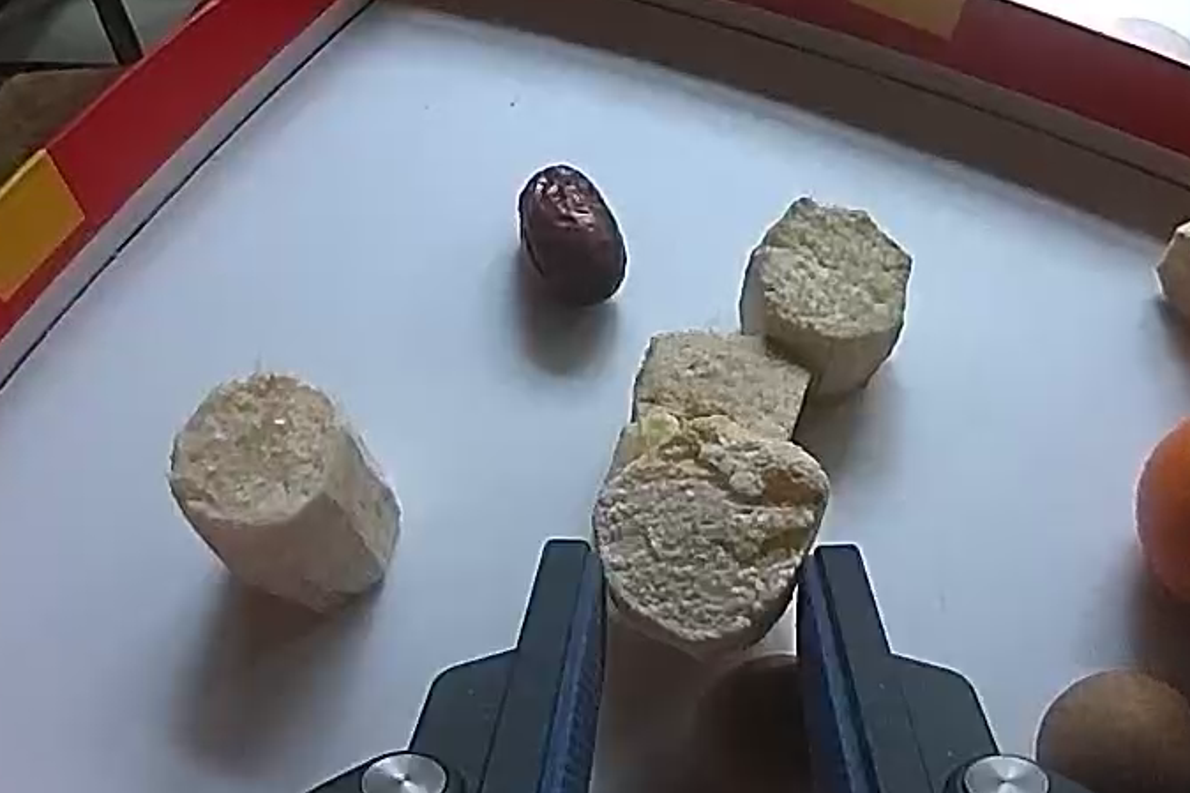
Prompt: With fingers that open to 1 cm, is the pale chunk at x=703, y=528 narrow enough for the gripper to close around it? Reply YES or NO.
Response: NO.

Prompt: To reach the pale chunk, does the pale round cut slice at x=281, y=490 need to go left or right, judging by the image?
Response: right

